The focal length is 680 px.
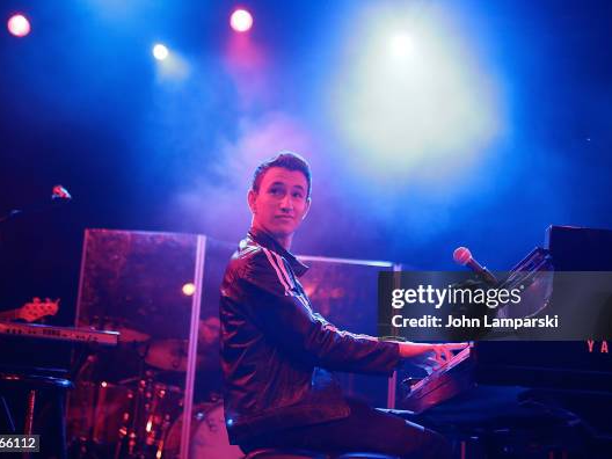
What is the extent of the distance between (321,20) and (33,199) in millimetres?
3671

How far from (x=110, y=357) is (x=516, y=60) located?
16.3ft

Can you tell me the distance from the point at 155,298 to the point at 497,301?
537cm

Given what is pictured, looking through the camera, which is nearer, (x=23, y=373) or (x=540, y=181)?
(x=23, y=373)

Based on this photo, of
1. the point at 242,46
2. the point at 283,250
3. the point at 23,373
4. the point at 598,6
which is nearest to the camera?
the point at 283,250

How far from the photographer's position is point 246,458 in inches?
106

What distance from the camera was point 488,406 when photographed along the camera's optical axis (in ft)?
9.37

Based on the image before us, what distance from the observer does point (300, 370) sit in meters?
2.89

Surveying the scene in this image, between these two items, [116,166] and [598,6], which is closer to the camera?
[598,6]

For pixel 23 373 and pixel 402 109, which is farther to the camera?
pixel 402 109

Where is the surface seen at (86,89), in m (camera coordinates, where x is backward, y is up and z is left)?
(-7.17, 1.47, 2.31)

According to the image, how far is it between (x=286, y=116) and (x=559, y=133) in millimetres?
2761

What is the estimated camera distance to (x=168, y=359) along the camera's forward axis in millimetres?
7108

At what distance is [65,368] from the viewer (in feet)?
17.8

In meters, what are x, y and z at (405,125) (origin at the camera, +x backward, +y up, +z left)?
(-7.01, 1.07, -1.03)

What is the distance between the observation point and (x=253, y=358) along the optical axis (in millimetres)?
2950

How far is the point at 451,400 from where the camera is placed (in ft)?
8.98

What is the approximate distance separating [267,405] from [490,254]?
4.46 m

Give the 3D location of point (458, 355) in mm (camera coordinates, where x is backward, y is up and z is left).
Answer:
(-2591, -482, -584)

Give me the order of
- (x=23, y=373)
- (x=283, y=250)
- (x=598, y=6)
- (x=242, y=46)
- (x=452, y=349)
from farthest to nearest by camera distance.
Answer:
(x=242, y=46) > (x=598, y=6) > (x=23, y=373) > (x=283, y=250) > (x=452, y=349)

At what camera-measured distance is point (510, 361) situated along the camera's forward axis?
7.66 feet

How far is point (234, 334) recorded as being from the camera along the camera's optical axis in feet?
9.99

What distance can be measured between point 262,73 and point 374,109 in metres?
1.23
